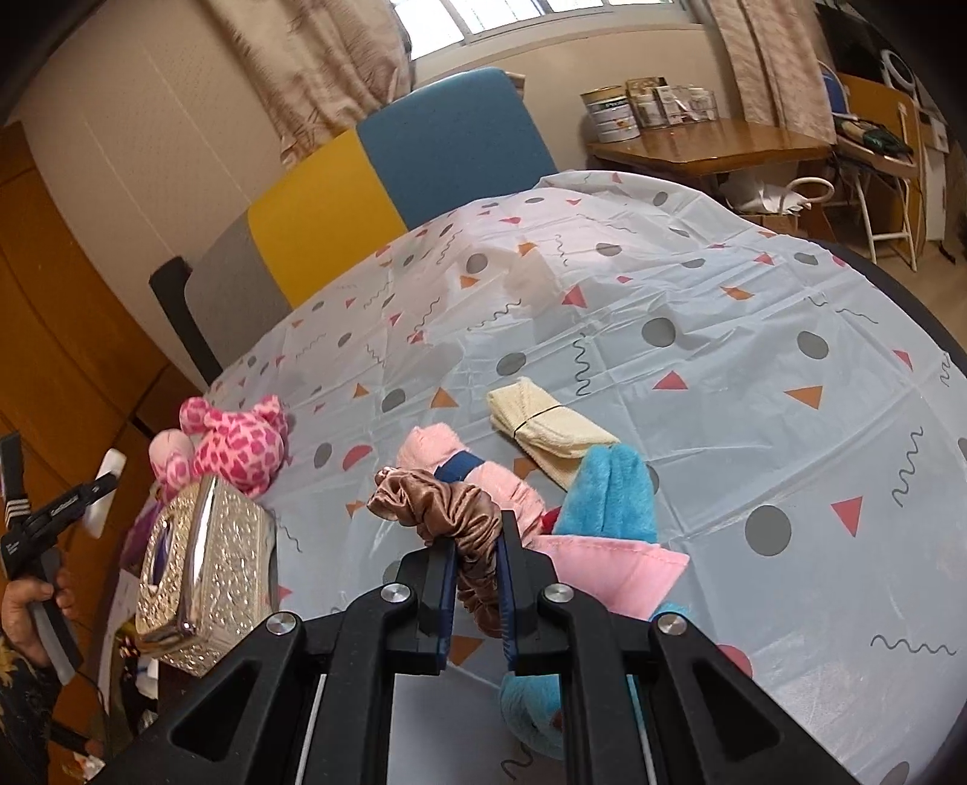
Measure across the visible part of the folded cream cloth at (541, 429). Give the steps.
Physical size ≈ 4.3 cm
Edges: (524, 450), (564, 405)
Size in pixels = √((564 − 524)² + (450 − 405)²) = 60 px
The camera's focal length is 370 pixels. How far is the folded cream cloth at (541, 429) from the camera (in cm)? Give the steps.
Distance from the camera = focal length × physical size / size in pixels = 370 × 4.3 / 60 = 26.5 cm
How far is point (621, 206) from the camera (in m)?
0.446
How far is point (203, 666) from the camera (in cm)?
19.7
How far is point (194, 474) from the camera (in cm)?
31.2
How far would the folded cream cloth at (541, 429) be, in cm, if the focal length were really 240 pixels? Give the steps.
Distance from the camera = focal length × physical size / size in pixels = 240 × 4.3 / 60 = 17.2 cm
